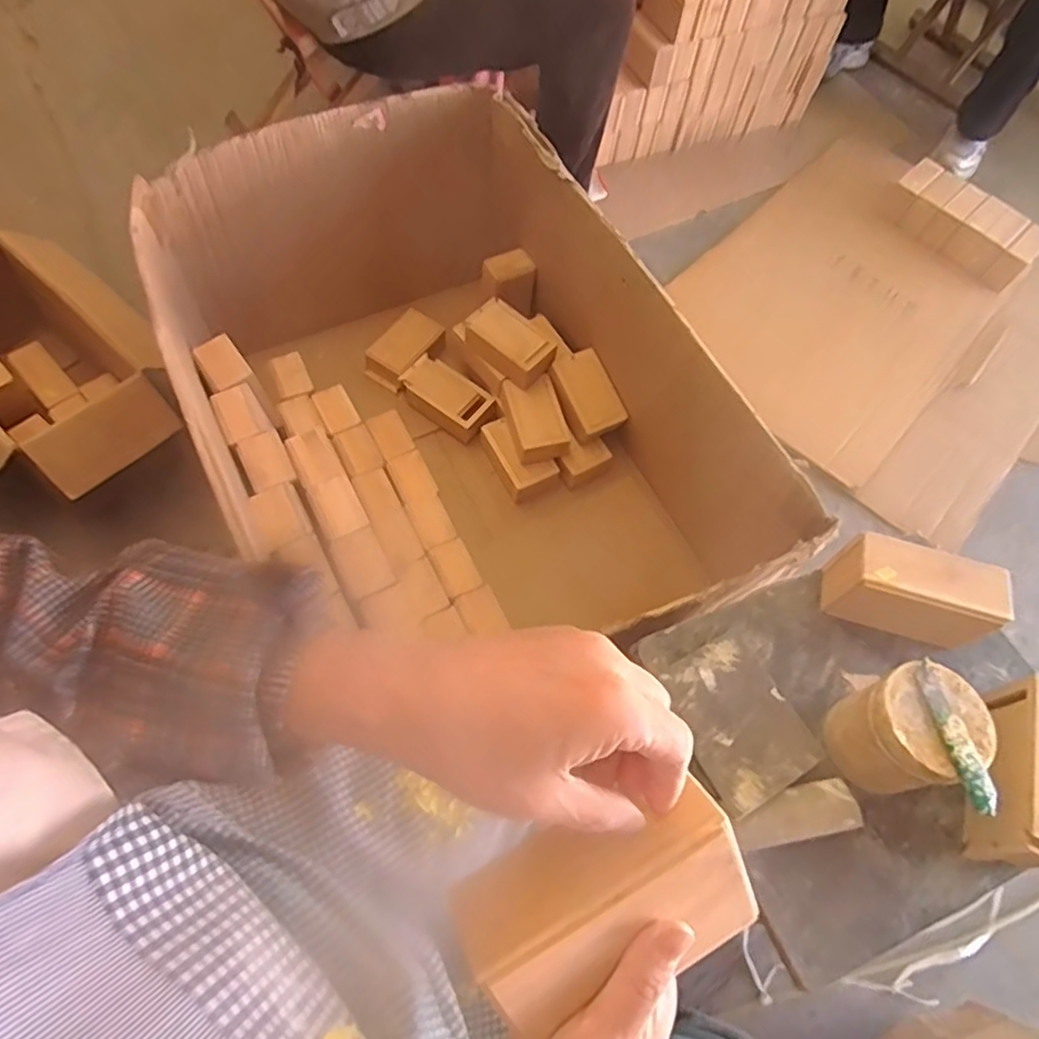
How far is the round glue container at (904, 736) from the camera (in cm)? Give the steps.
Edges: (822, 727), (995, 728)
Physical size ≈ 13.2 cm
Size in pixels = √((995 − 822)² + (728 − 727)²) = 173 px
Focal length ≈ 690 px
Depth = focal length × physical size / size in pixels = 690 × 13.2 / 173 = 52.6 cm
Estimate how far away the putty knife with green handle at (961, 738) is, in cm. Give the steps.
Edges: (921, 659), (992, 817)
Physical size ≈ 12.0 cm
Size in pixels = √((992 − 921)² + (817 − 659)²) = 173 px
Depth = focal length × physical size / size in pixels = 690 × 12.0 / 173 = 47.9 cm
